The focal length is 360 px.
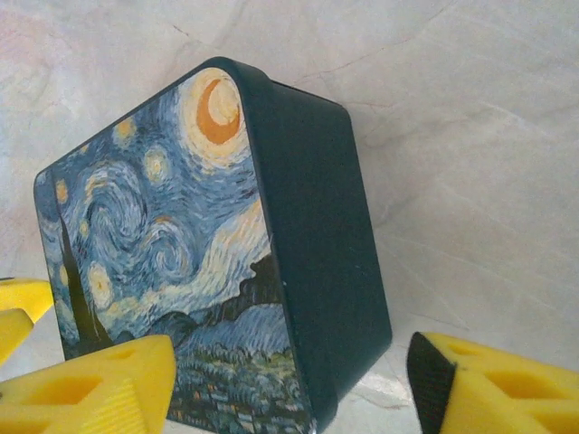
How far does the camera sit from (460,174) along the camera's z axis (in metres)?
0.14

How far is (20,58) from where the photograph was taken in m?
0.38

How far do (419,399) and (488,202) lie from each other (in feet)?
0.28

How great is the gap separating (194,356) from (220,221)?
0.06 meters

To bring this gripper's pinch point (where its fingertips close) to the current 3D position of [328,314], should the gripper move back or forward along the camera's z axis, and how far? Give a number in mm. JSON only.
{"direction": "forward", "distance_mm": 27}

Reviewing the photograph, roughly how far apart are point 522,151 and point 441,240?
45mm

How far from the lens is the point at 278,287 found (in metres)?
0.10

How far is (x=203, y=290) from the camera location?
126mm

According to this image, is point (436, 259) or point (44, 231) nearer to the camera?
point (436, 259)

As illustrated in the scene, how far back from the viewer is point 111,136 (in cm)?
14.9

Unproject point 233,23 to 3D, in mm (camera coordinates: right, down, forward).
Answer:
(-29, -111, 202)

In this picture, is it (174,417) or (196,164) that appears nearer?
(196,164)

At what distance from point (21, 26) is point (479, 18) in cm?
44.4

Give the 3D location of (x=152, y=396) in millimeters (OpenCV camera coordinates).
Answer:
(-30, 40, 79)

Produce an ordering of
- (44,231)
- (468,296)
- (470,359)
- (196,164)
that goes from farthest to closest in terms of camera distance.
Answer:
1. (44,231)
2. (468,296)
3. (196,164)
4. (470,359)

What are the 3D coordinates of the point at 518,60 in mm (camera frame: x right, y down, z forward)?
(84, -57, 126)

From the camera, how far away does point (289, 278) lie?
0.11m

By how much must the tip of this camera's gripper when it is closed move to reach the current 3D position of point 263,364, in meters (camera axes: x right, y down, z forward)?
(-0.008, 0.011, 0.019)

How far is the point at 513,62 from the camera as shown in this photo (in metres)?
0.13

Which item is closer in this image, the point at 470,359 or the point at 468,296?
the point at 470,359

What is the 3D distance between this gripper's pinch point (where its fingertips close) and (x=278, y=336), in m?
0.01

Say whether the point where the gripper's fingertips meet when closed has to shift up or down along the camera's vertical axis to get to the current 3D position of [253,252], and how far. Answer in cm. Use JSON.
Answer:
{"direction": "up", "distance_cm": 2.5}

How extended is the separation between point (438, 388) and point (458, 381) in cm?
1.0

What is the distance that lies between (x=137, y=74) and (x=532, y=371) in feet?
0.93

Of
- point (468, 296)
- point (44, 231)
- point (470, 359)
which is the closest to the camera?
point (470, 359)

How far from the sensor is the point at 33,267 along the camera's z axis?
42.3 centimetres

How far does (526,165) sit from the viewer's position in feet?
0.42
